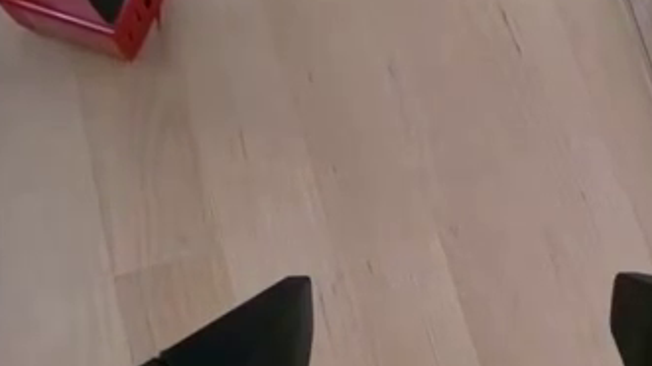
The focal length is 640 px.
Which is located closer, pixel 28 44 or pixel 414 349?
pixel 414 349

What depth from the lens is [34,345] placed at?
284 millimetres

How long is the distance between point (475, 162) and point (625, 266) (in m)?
0.085

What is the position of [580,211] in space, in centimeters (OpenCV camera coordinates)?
(12.0, 1.3, 28.9)

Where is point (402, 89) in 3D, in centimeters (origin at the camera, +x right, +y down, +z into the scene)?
(3.8, -4.5, 30.9)

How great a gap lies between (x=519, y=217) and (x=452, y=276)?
4.2cm

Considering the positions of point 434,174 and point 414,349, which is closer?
point 414,349

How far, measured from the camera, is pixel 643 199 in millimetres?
289

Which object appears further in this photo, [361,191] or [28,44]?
[28,44]

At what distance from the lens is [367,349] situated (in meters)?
0.277

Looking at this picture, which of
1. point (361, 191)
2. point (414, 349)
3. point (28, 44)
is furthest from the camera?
point (28, 44)

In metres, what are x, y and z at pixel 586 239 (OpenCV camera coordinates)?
(0.121, 0.026, 0.285)

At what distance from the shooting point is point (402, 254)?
0.943 ft

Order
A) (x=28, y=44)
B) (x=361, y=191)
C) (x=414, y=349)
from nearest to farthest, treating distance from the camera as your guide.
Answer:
(x=414, y=349)
(x=361, y=191)
(x=28, y=44)

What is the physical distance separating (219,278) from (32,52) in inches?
5.54

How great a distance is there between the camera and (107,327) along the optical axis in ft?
0.935

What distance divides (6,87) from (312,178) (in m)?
0.147

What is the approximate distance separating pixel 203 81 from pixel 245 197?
0.198 ft

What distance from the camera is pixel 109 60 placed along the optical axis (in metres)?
0.318

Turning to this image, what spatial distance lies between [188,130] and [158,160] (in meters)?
0.019

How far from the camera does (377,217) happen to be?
0.292 meters

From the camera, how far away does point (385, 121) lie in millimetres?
305

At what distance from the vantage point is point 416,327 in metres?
0.278
